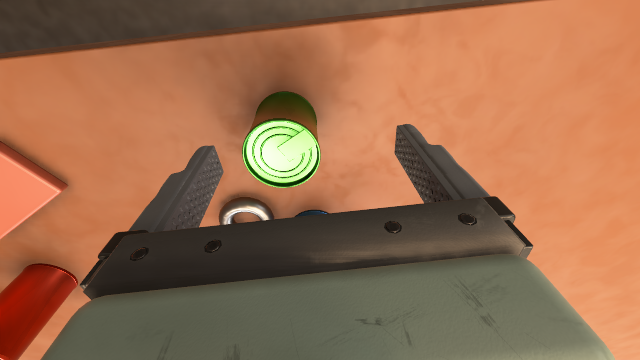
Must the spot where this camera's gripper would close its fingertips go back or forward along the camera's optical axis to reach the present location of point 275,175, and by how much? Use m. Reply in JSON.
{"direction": "forward", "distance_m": 0.028}

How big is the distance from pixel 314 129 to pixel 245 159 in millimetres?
53

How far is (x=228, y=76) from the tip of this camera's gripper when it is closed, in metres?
0.098

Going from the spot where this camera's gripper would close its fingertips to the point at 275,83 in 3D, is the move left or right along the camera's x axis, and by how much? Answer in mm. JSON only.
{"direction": "left", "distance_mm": 28}

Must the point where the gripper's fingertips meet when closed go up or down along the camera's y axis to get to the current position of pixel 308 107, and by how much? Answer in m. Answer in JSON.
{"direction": "up", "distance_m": 0.039}

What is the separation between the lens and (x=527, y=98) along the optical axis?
228 millimetres

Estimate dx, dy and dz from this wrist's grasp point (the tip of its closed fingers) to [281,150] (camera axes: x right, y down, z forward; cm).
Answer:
(-1.8, -0.1, 1.4)

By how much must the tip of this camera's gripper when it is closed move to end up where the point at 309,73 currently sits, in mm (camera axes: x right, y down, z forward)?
(0, -65, 43)

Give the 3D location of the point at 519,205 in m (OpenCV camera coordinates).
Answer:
(0.234, 0.030, 0.302)

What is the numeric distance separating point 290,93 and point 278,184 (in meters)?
0.076

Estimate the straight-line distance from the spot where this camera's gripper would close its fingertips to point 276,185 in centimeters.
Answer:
4.4

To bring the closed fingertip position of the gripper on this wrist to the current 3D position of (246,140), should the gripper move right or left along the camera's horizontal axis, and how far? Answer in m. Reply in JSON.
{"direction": "left", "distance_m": 0.040}

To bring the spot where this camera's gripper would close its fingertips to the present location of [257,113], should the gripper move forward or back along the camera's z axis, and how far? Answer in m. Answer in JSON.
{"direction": "forward", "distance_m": 0.035}

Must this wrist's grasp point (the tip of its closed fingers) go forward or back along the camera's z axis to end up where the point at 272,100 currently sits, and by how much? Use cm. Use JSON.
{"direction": "forward", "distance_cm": 3.6}

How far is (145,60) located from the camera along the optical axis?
194 mm

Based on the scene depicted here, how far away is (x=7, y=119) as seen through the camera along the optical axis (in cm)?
21.3

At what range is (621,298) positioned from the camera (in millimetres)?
443

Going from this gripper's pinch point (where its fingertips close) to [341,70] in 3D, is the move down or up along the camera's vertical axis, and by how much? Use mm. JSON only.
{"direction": "up", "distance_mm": 68}

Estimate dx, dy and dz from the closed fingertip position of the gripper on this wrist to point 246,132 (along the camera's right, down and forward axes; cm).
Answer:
(-5.8, -2.3, 6.9)

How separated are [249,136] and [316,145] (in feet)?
0.148
